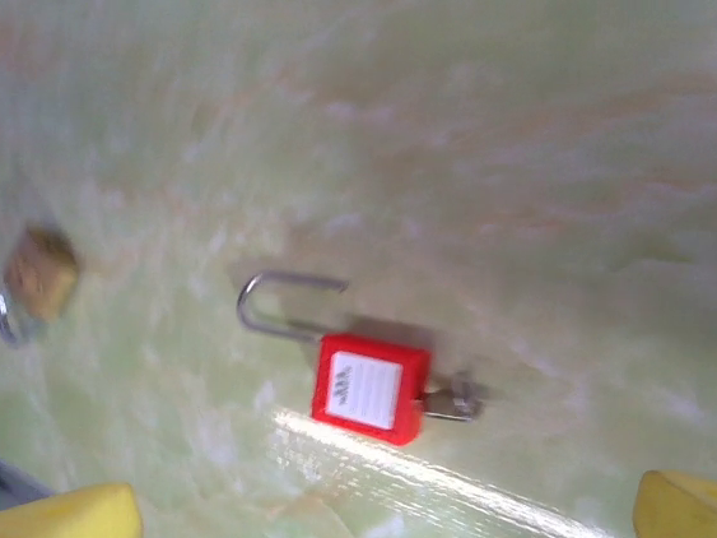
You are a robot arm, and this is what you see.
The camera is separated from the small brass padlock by 12 inches.
